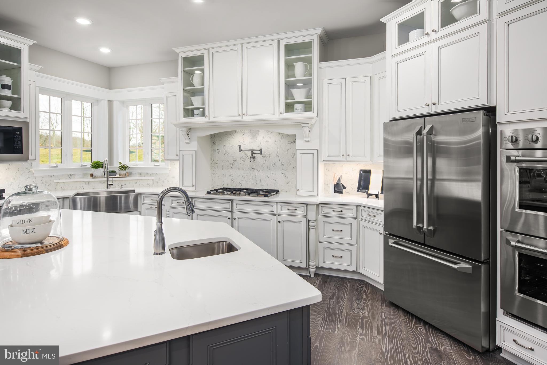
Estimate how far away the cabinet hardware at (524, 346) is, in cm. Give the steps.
Edge pixels: (512, 340), (533, 350)
True size ≈ 15.9 cm
Apparent size = √((533 − 512)² + (350 − 340)²) = 23 px
Focal length ≈ 290 px
Distance from the camera = focal length × true size / apparent size = 290 × 15.9 / 23 = 200.5 cm
